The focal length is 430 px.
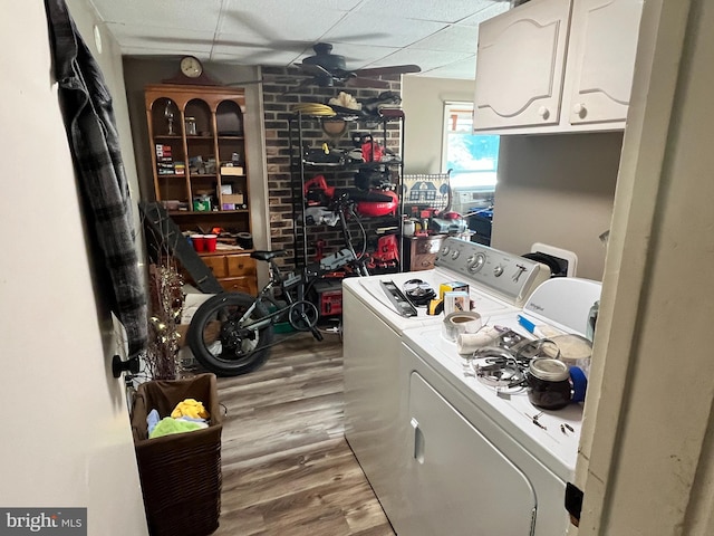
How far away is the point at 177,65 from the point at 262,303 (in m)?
2.13

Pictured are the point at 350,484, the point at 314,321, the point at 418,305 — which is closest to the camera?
the point at 418,305

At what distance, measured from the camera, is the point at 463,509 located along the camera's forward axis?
47.8 inches

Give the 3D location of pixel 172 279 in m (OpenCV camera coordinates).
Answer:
(-1.10, 0.07, 2.58)

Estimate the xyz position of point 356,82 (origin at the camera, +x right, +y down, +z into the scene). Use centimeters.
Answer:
(-1, -176, 410)

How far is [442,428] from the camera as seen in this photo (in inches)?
50.5

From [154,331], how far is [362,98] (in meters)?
2.97

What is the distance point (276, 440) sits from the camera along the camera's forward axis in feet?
7.78

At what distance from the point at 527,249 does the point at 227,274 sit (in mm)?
2500

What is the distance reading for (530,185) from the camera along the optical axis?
210 centimetres

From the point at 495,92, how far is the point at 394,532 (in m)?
1.88

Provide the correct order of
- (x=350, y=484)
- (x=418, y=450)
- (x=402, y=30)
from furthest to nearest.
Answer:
(x=402, y=30), (x=350, y=484), (x=418, y=450)

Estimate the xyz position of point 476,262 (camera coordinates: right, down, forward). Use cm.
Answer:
(55, -2, 197)

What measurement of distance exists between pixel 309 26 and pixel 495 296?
79.0 inches

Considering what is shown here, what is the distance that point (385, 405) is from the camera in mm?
1728

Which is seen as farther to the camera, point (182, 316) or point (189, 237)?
point (189, 237)

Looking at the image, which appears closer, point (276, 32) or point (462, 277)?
point (462, 277)

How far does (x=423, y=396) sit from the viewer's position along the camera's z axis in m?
1.38

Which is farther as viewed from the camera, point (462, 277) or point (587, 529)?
point (462, 277)

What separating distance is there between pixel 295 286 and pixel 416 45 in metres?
2.05

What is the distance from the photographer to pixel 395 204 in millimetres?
3904

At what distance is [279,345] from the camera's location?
3516 millimetres

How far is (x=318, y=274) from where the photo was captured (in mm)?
3561
